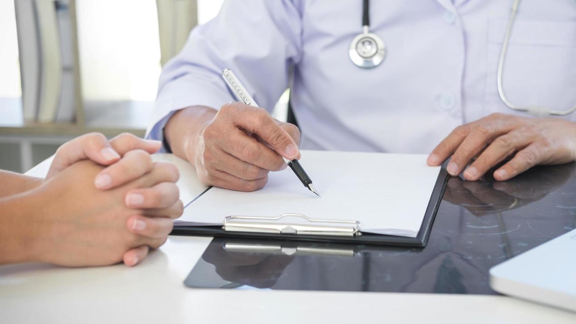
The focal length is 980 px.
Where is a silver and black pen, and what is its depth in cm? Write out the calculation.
Pixel: (251, 102)
Edges: (223, 70), (318, 197)
Size in the image = √((318 − 223)² + (197 − 70)²) = 159 px
True size ≈ 15.1 cm
Distance from the camera = focal length × true size / size in the image = 980 × 15.1 / 159 = 93.1 cm
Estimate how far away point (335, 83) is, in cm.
121.8
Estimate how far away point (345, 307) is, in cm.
66.6
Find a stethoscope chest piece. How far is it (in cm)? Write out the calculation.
Pixel: (367, 49)
Edges: (364, 26), (369, 67)
Size in the image = √((369 − 364)² + (67 − 26)²) = 41 px
True size ≈ 5.1 cm
Distance from the camera = focal length × true size / size in the image = 980 × 5.1 / 41 = 121.9 cm
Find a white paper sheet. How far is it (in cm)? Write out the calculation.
Pixel: (339, 189)
Edges: (184, 211), (435, 183)
Size in the image = √((435 − 184)² + (211 − 183)²) = 253 px
True size ≈ 22.2 cm
Distance from the camera = focal length × true size / size in the image = 980 × 22.2 / 253 = 86.0 cm
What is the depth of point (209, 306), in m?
0.669
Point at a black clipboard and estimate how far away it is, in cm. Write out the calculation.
Pixel: (339, 238)
Edges: (173, 234), (433, 218)
Size in the image = √((433 − 173)² + (234 − 218)²) = 260 px
True size ≈ 20.6 cm
Distance from the camera = focal length × true size / size in the image = 980 × 20.6 / 260 = 77.6 cm
